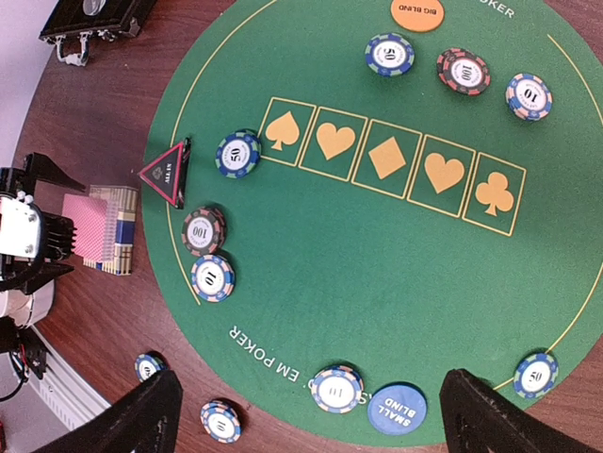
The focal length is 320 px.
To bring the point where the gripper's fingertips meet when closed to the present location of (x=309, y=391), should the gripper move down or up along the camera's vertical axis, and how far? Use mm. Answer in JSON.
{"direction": "down", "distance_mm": 86}

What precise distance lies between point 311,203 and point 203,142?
121 millimetres

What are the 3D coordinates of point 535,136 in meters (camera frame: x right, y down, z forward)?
(0.188, -0.072, 0.208)

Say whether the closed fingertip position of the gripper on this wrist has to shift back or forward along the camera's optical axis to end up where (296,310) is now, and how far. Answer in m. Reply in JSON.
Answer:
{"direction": "forward", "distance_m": 0.159}

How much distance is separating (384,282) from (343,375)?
0.079 m

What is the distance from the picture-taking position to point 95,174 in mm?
328

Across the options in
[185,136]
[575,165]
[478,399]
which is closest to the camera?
[478,399]

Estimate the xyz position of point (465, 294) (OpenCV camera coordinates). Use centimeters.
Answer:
(12.1, 5.4, 21.8)

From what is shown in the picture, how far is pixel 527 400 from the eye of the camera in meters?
0.196

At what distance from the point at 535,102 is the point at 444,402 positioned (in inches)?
9.16

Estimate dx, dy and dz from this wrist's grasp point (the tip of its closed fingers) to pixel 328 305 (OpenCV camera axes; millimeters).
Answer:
(16, 9, 153)

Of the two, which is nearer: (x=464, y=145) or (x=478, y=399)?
(x=478, y=399)

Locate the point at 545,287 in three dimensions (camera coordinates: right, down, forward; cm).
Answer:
(19.0, 5.0, 20.1)

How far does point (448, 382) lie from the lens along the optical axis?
93 mm

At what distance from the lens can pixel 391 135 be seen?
24.0cm

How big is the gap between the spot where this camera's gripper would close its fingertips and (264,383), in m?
0.187

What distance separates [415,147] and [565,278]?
0.546 feet

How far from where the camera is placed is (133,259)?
11.91 inches

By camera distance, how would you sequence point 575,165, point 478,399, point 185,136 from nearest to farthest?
1. point 478,399
2. point 575,165
3. point 185,136

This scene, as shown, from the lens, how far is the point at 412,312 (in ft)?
0.749

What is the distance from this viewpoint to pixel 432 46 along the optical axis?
23.4 cm

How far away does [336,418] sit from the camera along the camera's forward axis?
0.236 metres

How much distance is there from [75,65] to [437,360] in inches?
23.74

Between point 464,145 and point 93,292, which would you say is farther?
point 93,292

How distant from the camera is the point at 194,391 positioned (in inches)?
10.82

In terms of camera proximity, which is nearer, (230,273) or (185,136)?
(230,273)

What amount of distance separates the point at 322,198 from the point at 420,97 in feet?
0.381
